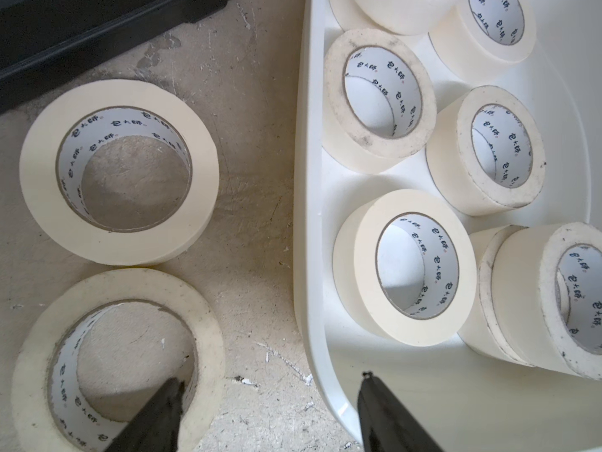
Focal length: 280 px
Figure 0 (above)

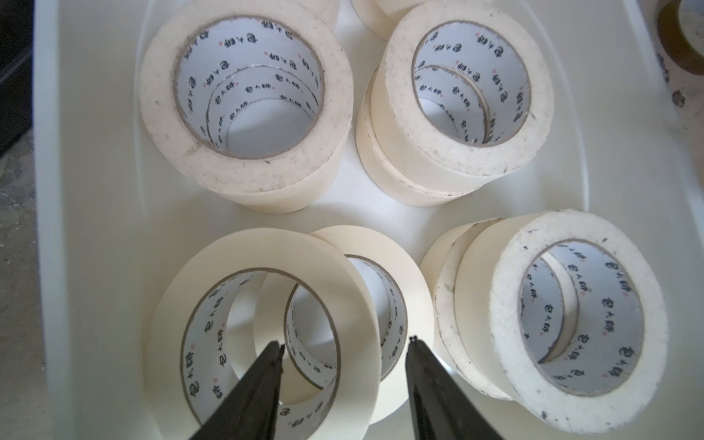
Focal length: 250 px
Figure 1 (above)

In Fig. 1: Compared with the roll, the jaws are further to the right in the image.
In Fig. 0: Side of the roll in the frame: right.
